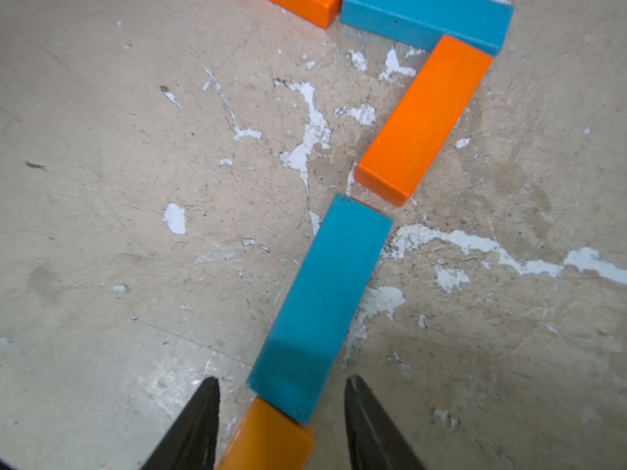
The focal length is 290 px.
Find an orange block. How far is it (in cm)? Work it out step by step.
Position in the image: (405, 147)
Edges: (376, 193), (469, 45)
Apparent size = sqrt((469 - 376)^2 + (193 - 45)^2) = 175 px
Real size ≈ 9.1 cm
Distance = focal length * real size / apparent size = 290 * 9.1 / 175 = 15.1 cm
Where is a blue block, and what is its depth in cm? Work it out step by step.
Position in the image: (306, 337)
Edges: (288, 294), (351, 321)
Apparent size = sqrt((351 - 288)^2 + (321 - 294)^2) = 69 px
Real size ≈ 2.9 cm
Distance = focal length * real size / apparent size = 290 * 2.9 / 69 = 12.2 cm
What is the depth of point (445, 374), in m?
0.129
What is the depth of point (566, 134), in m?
0.153
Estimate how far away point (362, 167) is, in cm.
14.0
